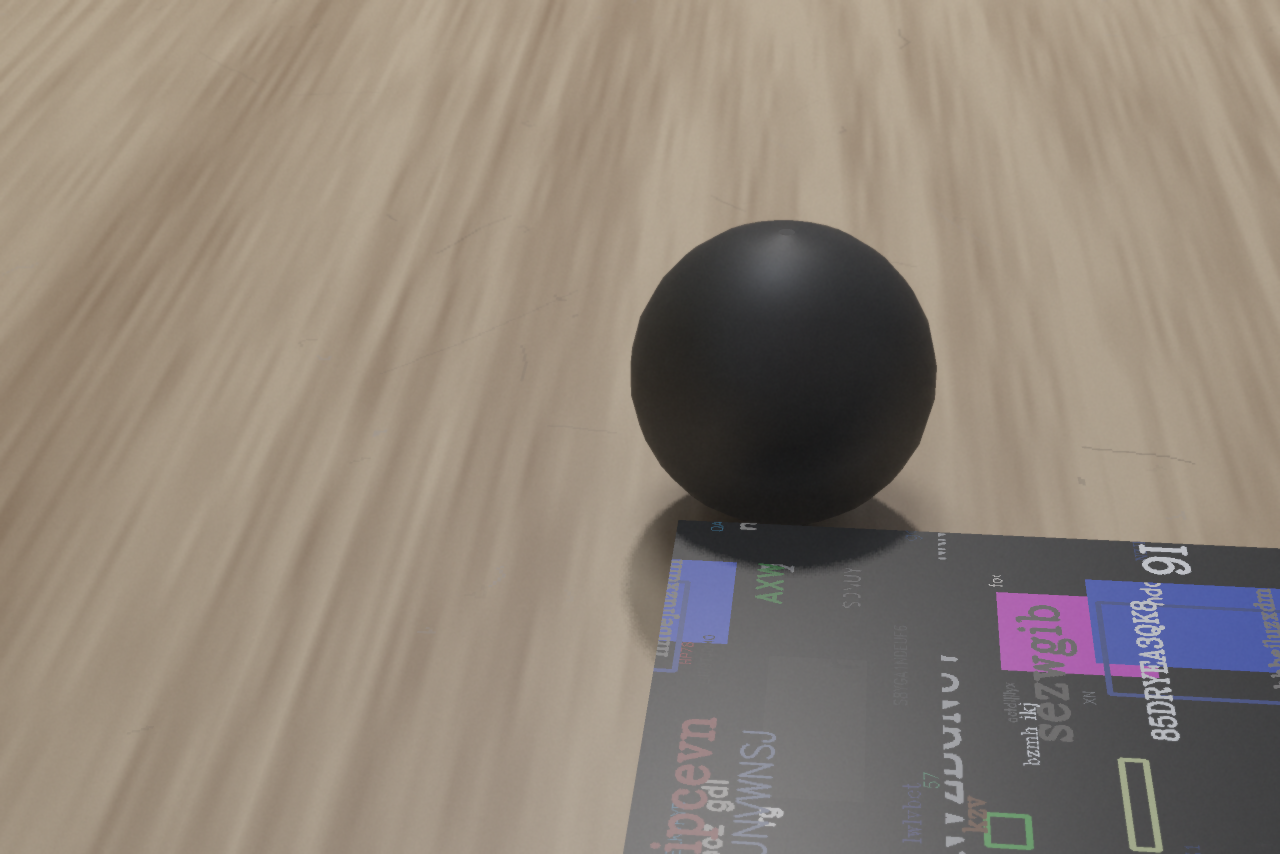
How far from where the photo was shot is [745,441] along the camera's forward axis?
30.4 cm

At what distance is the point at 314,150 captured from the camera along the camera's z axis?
455 millimetres

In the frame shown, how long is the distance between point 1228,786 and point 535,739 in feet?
0.273

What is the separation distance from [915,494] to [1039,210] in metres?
0.110

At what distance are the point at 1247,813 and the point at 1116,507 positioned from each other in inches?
3.47

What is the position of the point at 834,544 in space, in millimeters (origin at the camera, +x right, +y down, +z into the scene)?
(25, 15, 298)

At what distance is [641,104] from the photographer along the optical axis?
1.565 feet

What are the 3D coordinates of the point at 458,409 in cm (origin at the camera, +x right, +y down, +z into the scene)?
(-2.8, -0.3, 35.9)

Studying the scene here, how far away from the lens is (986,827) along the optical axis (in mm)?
247

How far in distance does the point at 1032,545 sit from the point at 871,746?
1.96 inches

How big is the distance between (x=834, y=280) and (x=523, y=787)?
80mm

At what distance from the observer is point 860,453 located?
12.07 inches

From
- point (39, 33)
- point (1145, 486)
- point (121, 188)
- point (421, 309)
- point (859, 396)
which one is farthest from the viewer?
point (39, 33)

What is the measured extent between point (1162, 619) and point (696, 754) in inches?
2.51

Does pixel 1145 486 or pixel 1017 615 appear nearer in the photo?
pixel 1017 615

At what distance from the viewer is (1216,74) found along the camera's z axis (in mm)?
492

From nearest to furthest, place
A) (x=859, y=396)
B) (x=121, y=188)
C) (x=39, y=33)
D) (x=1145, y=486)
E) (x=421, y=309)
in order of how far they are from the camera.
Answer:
1. (x=859, y=396)
2. (x=1145, y=486)
3. (x=421, y=309)
4. (x=121, y=188)
5. (x=39, y=33)

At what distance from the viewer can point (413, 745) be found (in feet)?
0.925

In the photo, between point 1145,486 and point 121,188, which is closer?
point 1145,486

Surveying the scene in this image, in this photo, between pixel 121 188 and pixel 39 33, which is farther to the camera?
pixel 39 33

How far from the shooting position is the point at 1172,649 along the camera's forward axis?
0.907ft

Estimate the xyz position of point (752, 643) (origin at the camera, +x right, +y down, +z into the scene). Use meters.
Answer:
(0.014, 0.026, 0.278)

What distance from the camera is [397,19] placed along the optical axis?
1.726ft
